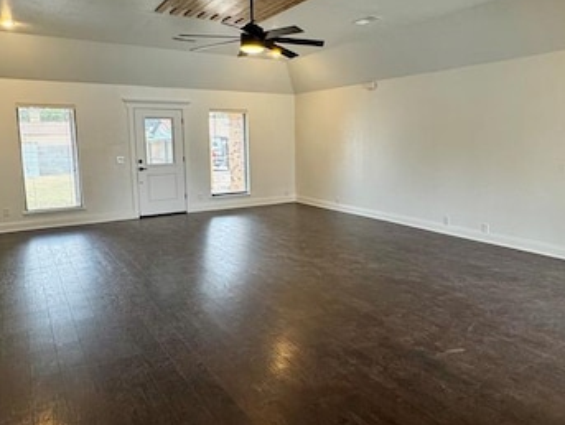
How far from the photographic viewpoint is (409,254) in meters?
5.45

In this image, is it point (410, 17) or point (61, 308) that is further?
point (410, 17)

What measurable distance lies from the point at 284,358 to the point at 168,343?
870 mm

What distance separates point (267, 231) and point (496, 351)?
166 inches

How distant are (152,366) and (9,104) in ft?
18.6

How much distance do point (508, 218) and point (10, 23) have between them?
6.89 m

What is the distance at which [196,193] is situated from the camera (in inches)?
337

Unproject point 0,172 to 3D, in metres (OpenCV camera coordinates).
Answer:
(-4.30, -0.64, 6.71)

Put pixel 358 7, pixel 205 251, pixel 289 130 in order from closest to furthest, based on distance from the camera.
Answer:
pixel 358 7
pixel 205 251
pixel 289 130

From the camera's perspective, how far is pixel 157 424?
2.32 m

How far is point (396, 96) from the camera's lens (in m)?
7.07

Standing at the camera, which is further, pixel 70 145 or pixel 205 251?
pixel 70 145

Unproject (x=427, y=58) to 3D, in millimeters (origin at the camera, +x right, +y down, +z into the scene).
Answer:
(2098, -2234, 6125)

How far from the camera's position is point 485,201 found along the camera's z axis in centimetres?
596

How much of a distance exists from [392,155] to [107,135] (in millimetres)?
4888

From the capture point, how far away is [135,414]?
7.90 feet

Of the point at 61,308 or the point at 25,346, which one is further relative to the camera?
the point at 61,308

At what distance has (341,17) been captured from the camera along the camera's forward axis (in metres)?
5.23

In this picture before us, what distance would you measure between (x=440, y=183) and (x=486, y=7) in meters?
2.60

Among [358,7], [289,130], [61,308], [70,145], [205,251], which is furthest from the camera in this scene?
[289,130]

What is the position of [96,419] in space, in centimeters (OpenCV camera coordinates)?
(-98, 109, 237)

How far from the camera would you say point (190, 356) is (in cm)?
301

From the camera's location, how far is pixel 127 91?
7.50 metres
